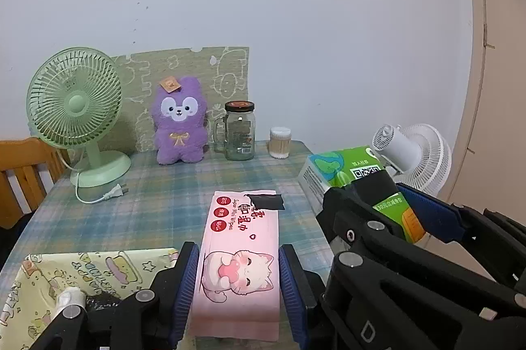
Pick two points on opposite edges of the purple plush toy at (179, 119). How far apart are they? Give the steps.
Actual size ≈ 12.6 cm
Edges: (154, 122), (204, 118)
Size in pixels = √((204 - 154)² + (122 - 118)²) = 50 px
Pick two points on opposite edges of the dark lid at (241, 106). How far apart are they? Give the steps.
Actual size ≈ 6.9 cm
Edges: (225, 106), (254, 106)
Size in pixels = 254 - 225 = 29 px
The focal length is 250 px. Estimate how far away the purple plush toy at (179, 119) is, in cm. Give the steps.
Distance = focal length · actual size / size in pixels = 250 · 12.6 / 50 = 63.0 cm
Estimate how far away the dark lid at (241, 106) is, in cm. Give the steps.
Distance = focal length · actual size / size in pixels = 250 · 6.9 / 29 = 59.5 cm
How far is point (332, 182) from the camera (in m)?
0.128
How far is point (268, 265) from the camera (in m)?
0.113
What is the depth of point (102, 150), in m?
0.664
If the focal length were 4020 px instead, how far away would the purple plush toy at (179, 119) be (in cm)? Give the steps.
Distance = focal length · actual size / size in pixels = 4020 · 12.6 / 50 = 1013.0 cm
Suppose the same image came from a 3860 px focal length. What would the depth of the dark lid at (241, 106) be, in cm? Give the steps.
Distance = focal length · actual size / size in pixels = 3860 · 6.9 / 29 = 918.4 cm
